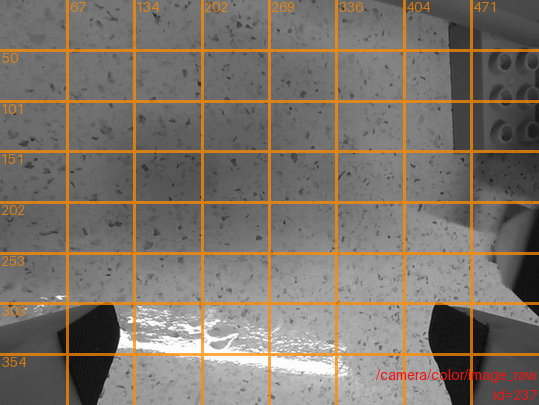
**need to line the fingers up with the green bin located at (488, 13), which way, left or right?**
right

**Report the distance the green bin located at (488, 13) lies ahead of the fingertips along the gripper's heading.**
8.7 centimeters

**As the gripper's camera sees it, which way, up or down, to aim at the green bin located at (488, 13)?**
up

